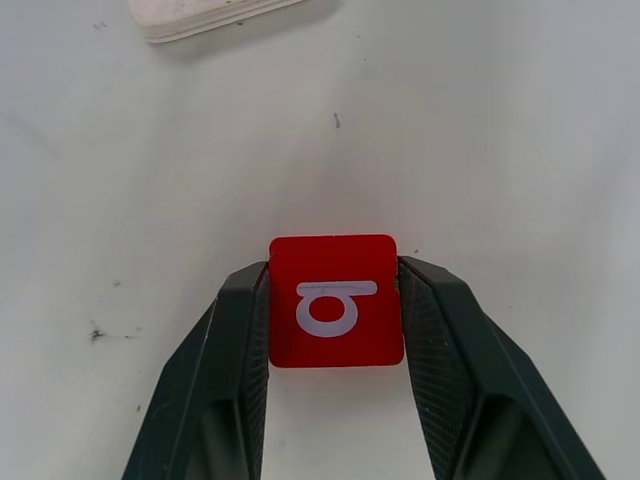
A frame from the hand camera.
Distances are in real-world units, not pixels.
Q1. Can you estimate how far point x=434, y=319 is from point x=50, y=152?
A1. 112mm

Q2. What is the depth value of point x=50, y=152?
A2. 112mm

Q3. What distance separates point x=367, y=228 from the camera?
A3. 108mm

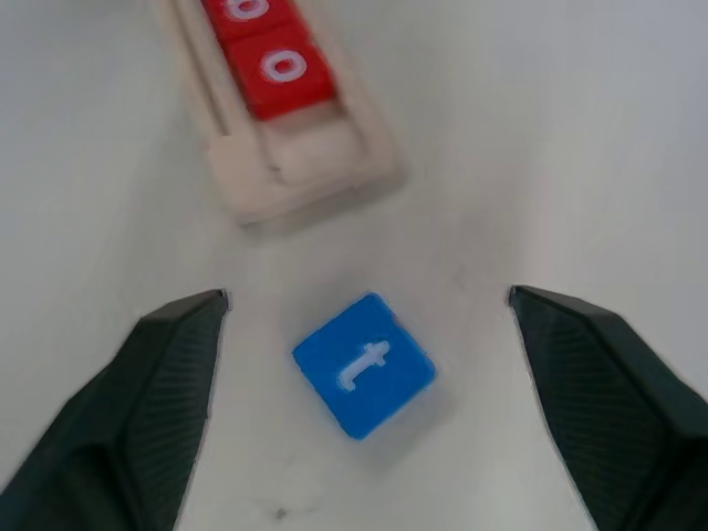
Q4. Can you estimate how far point x=522, y=312 is from point x=440, y=280?
A4. 59mm

Q5. What is the depth value of point x=522, y=312?
A5. 99mm

Q6. What distance separates point x=440, y=280 from the camera?
A6. 158mm

